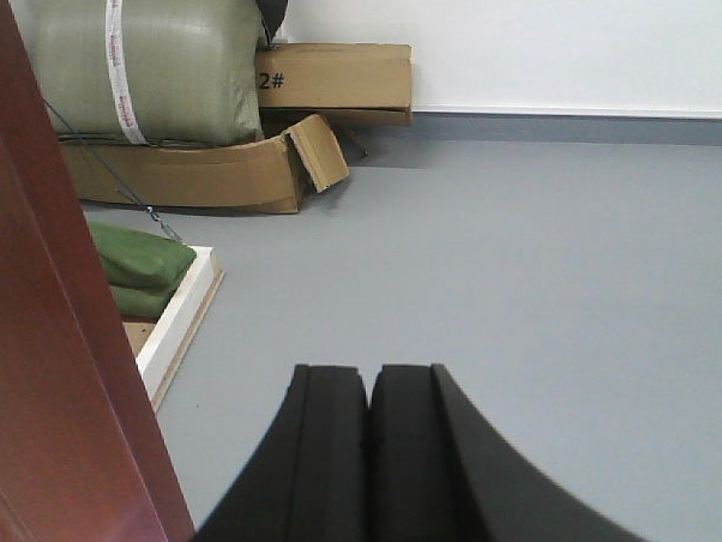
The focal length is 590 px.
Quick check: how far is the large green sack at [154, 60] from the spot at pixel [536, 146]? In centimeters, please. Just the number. 134.6
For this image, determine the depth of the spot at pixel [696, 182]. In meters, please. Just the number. 1.944
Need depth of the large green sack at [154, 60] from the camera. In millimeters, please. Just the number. 1605
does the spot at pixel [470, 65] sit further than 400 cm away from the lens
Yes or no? no
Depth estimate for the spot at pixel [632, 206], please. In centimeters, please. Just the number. 184.1
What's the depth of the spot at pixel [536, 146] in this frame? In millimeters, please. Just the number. 2180
